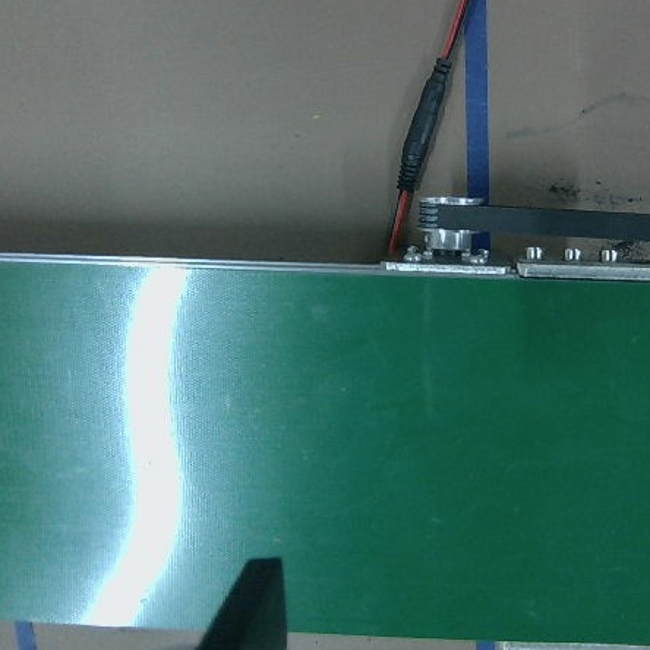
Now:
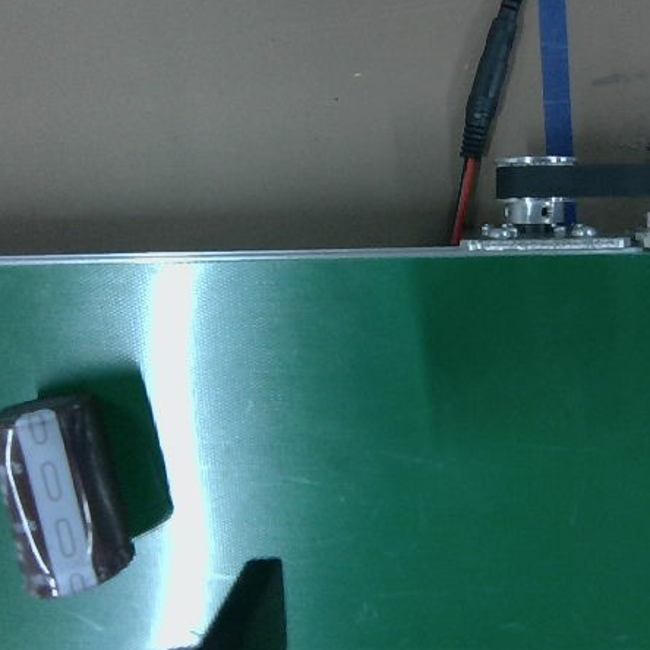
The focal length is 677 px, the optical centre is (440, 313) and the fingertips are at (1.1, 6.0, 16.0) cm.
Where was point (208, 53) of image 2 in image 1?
[193, 91]
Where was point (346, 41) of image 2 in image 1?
[307, 89]
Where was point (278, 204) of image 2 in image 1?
[248, 218]
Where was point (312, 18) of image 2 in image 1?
[280, 69]
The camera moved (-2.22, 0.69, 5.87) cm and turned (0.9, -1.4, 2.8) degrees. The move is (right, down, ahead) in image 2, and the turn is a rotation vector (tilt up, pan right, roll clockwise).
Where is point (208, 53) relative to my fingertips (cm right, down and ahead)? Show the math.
In image 1: (193, 91)
Lens distortion: small
Corrected for the turn = (193, 91) rotated by (-0.9, 1.4, -2.8) degrees = (203, 116)
Shift in y = 116 − 53 = 63 px
Pixels from centre = 116 − 313 = -197 px
Depth = (focal length × move down − pixels from centre × move ahead) ÷ shift = (677 × 0.69 − (-197) × 5.87) ÷ 63 = (467.13 − (-1156.39)) ÷ 63 = 1623.52 ÷ 63 = 25.8 cm
Right of the camera = (x − centre x) × depth ÷ focal length = (208 − 440) × 25.8 ÷ 677 = -8.8 cm
Down from the camera = (y − centre y) × depth ÷ focal length = (53 − 313) × 25.8 ÷ 677 = -9.9 cm
Offset = (right, down, depth) − fingertips = (-8.8, -9.9, 25.8) − (1.1, 6.0, 16.0) = (-9.9, -15.9, 9.8) cm
Between the fingers? no
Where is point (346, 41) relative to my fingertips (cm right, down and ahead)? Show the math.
In image 1: (307, 89)
Lens distortion: small
Corrected for the turn = (307, 89) rotated by (-0.9, 1.4, -2.8) degrees = (314, 108)
Shift in y = 108 − 41 = 67 px
Pixels from centre = 108 − 313 = -205 px
Depth = (focal length × move down − pixels from centre × move ahead) ÷ shift = (677 × 0.69 − (-205) × 5.87) ÷ 67 = (467.13 − (-1203.35)) ÷ 67 = 1670.48 ÷ 67 = 24.9 cm
Right of the camera = (x − centre x) × depth ÷ focal length = (346 − 440) × 24.9 ÷ 677 = -3.5 cm
Down from the camera = (y − centre y) × depth ÷ focal length = (41 − 313) × 24.9 ÷ 677 = -10.0 cm
Offset = (right, down, depth) − fingertips = (-3.5, -10.0, 24.9) − (1.1, 6.0, 16.0) = (-4.6, -16.0, 8.9) cm
Between the fingers? no
